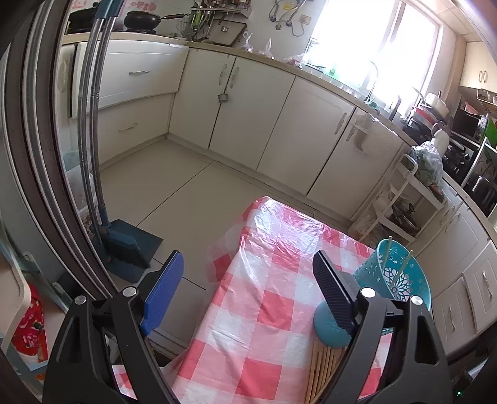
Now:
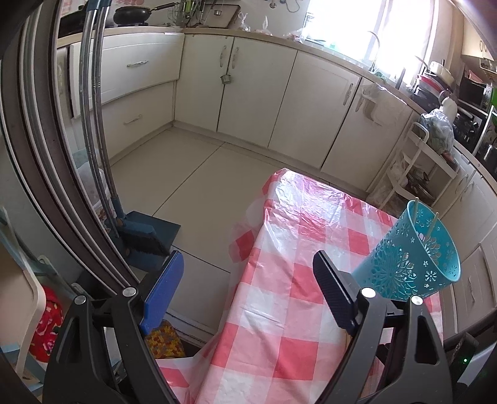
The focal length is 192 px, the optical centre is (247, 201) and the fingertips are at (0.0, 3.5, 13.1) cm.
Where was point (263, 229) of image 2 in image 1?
[237, 256]
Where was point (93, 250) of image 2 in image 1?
[75, 253]
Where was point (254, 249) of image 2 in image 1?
[227, 273]
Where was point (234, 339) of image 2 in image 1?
[201, 355]
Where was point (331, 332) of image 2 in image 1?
[296, 356]
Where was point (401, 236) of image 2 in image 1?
[368, 274]
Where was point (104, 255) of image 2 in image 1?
[85, 260]
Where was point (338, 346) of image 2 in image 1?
[302, 369]
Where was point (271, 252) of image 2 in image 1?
[242, 278]
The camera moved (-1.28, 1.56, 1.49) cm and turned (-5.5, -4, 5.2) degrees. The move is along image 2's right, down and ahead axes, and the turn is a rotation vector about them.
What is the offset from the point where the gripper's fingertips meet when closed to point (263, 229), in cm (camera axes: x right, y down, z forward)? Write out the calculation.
Match in image 1: (237, 256)
Lens distortion: small
With the camera's turn undone = (237, 256) rotated by (5.5, 4, -5.2) degrees = (255, 237)
Shift in x = 255 − 263 = -8 px, too small to triangulate
Depth ≈ 29.4 cm
Right of the camera = (x − centre x) × depth ÷ focal length = (263 − 247) × 29.4 ÷ 192 = 2.4 cm
Down from the camera = (y − centre y) × depth ÷ focal length = (229 − 201) × 29.4 ÷ 192 = 4.3 cm
Offset = (right, down, depth) − fingertips = (2.4, 4.3, 29.4) − (0.0, 3.5, 13.1) = (2.4, 0.8, 16.3) cm
Between the fingers? no
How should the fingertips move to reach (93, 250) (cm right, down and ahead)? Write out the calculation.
Match in image 1: (75, 253)
Lens distortion: too large to triangulate
Depth ≈ 21.7 cm
Right of the camera ≈ -23.8 cm
Down from the camera ≈ 7.5 cm
Offset = (right, down, depth) − fingertips = (-23.8, 7.5, 21.7) − (0.0, 3.5, 13.1) = (-23.8, 4.0, 8.6) cm
Between the fingers? no
